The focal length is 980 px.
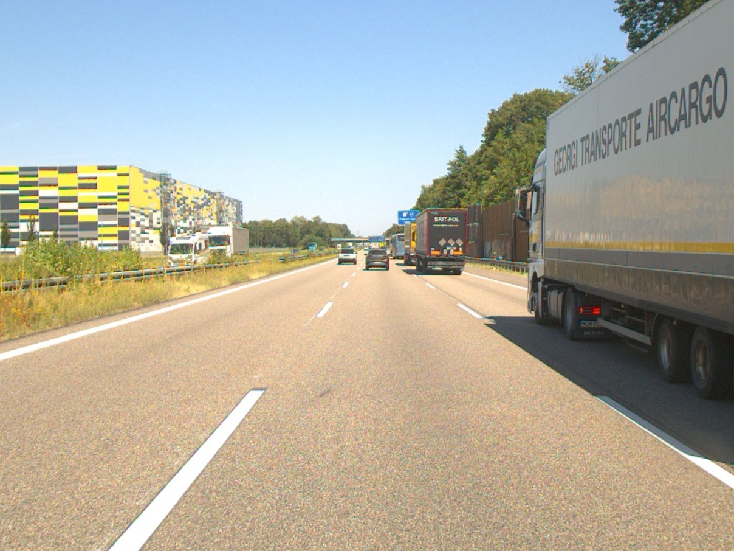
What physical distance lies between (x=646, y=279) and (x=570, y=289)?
208 inches

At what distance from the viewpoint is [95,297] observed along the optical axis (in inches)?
941

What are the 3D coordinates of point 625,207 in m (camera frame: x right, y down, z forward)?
(3.59, -0.90, 13.47)

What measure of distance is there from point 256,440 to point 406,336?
30.5 feet

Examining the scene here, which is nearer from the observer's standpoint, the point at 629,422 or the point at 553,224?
the point at 629,422

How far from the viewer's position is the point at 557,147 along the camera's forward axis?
1814 cm

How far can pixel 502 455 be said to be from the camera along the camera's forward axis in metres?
7.33

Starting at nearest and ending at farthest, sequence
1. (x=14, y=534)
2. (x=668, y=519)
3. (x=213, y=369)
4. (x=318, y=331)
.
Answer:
(x=14, y=534)
(x=668, y=519)
(x=213, y=369)
(x=318, y=331)

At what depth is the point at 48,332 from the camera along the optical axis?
18.0 m

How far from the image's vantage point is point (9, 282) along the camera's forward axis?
20899 millimetres

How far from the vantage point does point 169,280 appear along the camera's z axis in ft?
115

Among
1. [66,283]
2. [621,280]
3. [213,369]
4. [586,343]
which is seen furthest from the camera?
[66,283]

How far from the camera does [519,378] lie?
11686mm

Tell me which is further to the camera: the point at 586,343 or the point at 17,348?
the point at 586,343

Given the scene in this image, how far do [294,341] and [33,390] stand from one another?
5.97 m

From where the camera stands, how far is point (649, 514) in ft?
18.7

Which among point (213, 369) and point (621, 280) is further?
point (621, 280)

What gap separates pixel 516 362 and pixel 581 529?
7.94 m

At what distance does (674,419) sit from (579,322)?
26.0 ft

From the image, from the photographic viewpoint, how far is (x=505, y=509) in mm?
5802

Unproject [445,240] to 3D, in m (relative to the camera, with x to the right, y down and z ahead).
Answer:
(4.79, -2.05, 59.89)

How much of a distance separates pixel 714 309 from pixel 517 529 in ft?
18.1

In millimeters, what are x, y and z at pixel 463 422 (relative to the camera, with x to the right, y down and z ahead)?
(852, 1238, 8677)
